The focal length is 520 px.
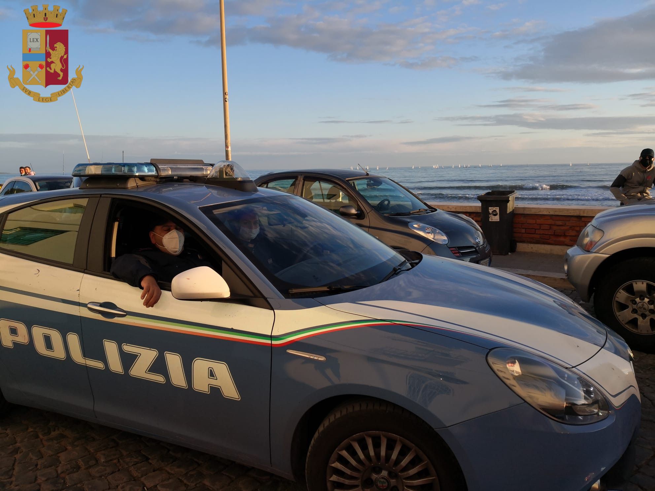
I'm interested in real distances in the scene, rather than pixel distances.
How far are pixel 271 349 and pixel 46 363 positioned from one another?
64.0 inches

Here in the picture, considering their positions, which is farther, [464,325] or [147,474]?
[147,474]

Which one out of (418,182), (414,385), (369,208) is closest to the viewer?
(414,385)

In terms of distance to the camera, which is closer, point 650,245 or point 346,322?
point 346,322

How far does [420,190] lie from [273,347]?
43120 millimetres

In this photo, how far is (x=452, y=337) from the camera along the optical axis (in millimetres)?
2191

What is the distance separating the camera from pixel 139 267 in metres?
2.83

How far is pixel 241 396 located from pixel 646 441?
2538 mm

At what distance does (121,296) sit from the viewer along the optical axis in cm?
284

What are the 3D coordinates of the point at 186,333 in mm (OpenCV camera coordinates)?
(-700, 439, 2607)

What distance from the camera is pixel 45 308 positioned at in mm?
3074

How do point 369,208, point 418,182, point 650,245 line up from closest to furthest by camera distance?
point 650,245 → point 369,208 → point 418,182

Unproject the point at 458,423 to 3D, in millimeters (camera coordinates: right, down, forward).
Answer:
(508, 691, 2035)

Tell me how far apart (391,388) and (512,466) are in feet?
1.75

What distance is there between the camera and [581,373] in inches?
86.7

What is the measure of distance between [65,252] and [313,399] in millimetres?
1840

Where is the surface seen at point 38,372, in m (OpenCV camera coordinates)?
(-1.76, 0.77, 3.20)

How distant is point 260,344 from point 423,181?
58160 mm

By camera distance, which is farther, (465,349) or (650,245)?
(650,245)

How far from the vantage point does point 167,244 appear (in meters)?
3.10

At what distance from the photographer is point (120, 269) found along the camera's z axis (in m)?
2.86

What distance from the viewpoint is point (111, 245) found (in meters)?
3.05

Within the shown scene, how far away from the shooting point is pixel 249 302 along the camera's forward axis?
2514mm
